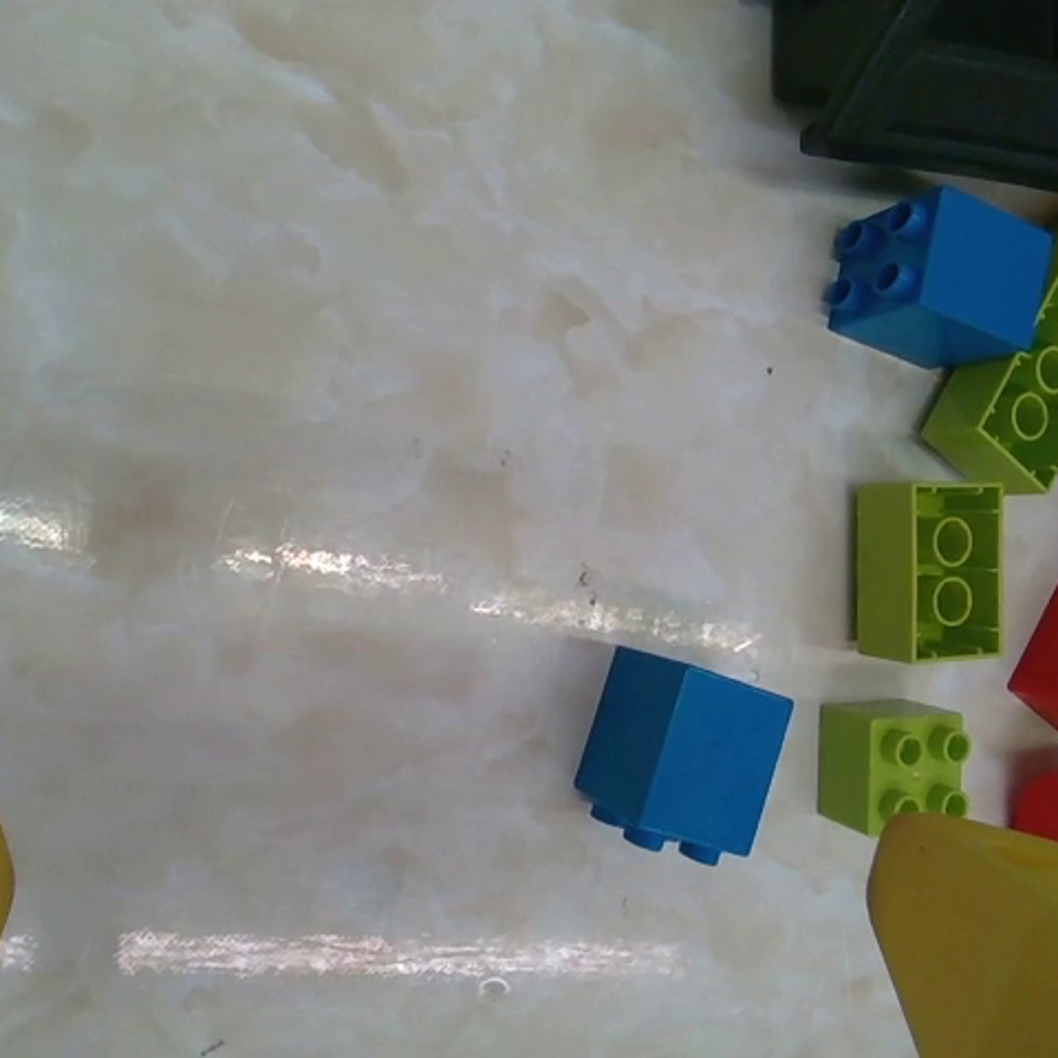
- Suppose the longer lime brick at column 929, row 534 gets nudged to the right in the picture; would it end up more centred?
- no
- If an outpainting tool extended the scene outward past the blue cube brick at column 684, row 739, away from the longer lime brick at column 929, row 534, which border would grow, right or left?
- left
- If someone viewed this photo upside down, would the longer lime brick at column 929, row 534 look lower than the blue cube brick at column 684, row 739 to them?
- yes
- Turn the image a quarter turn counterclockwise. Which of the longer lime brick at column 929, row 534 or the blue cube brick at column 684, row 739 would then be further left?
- the longer lime brick
